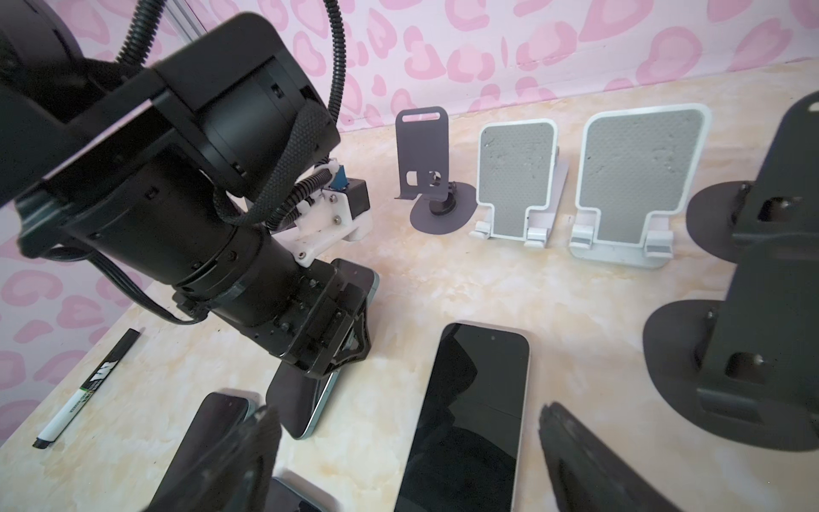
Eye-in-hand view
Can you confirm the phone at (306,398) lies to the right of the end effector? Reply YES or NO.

NO

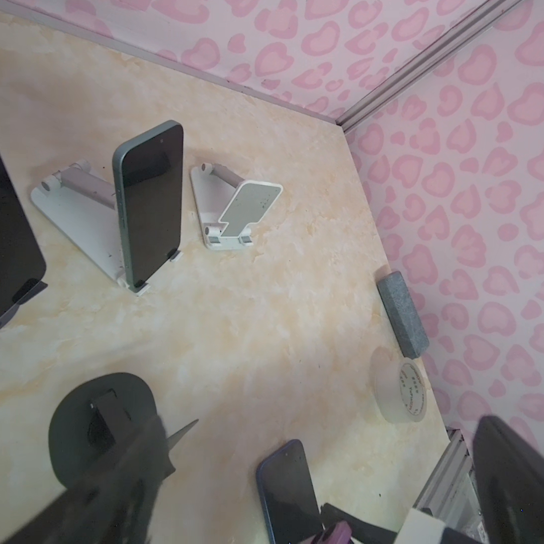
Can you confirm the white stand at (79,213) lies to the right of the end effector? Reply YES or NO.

NO

